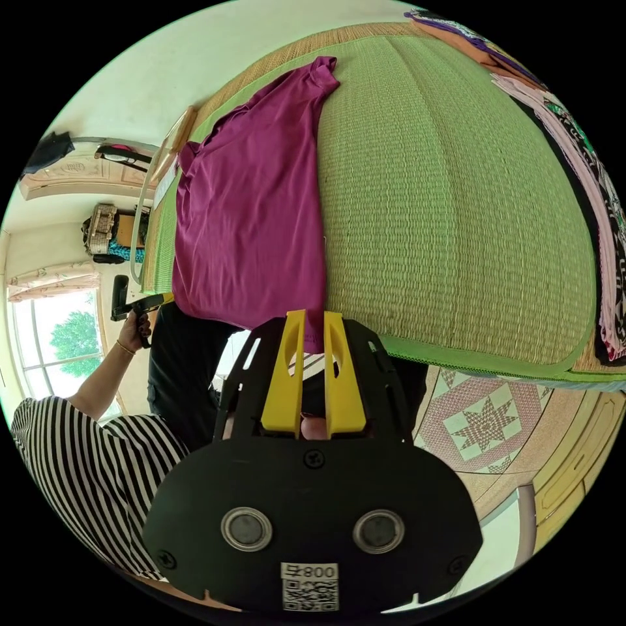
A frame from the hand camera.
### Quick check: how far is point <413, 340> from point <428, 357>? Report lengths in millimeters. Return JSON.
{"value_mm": 24}

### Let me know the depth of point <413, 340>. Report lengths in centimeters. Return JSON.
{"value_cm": 17.1}

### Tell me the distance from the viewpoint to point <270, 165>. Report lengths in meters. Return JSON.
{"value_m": 0.232}

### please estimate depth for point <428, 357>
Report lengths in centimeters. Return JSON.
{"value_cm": 16.4}

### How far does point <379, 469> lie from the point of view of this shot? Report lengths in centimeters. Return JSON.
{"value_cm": 4.1}

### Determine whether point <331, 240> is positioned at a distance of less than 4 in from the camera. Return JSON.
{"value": false}

